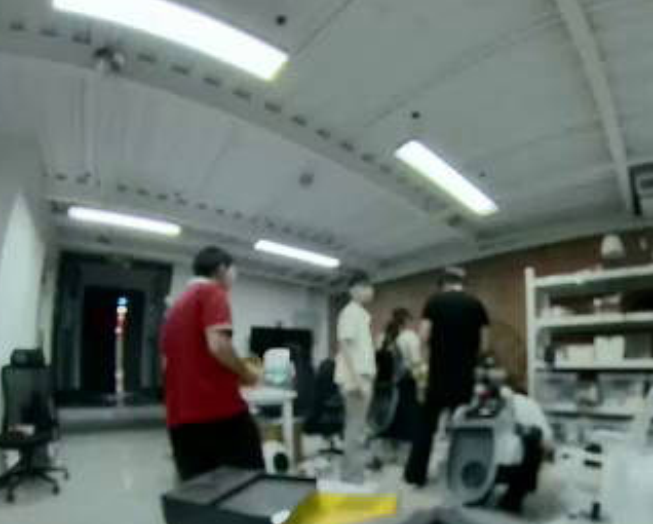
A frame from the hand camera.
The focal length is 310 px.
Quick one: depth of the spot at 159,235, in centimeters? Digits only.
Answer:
462.7
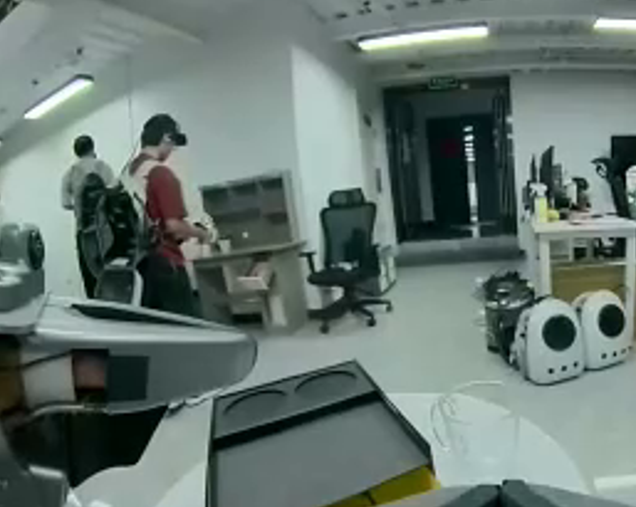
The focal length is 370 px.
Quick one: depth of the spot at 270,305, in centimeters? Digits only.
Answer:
322.2
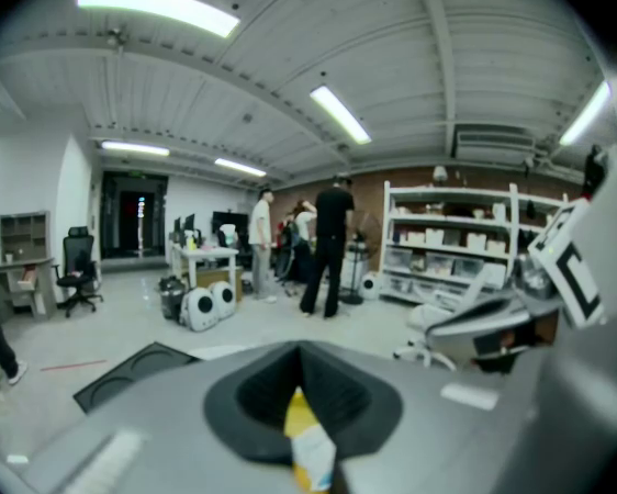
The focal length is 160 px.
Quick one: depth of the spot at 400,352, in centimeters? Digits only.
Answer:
117.1
